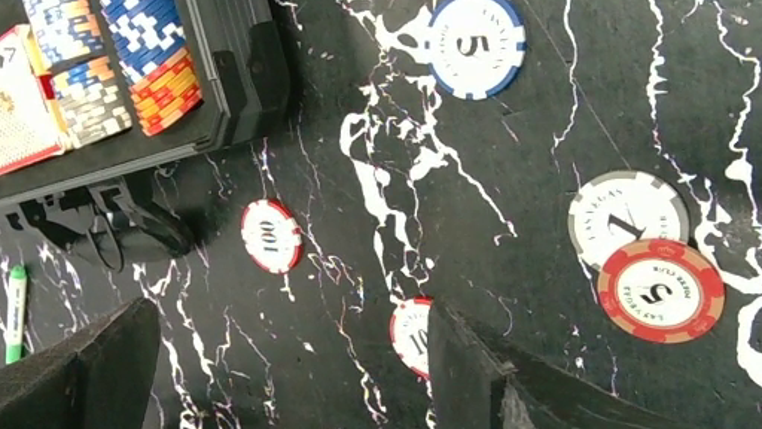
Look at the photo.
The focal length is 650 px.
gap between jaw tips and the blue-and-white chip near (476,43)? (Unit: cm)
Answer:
The fingertips are 14.1 cm from the blue-and-white chip near (476,43).
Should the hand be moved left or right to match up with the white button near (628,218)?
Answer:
Confirmed: right.
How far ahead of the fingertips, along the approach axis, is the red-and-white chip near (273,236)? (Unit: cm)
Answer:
It's 13.5 cm.
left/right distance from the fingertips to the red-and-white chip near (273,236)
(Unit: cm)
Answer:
Approximately 1.6 cm left.
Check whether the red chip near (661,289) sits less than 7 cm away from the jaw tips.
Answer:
no
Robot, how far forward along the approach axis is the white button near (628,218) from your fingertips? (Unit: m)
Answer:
Around 0.065 m forward.
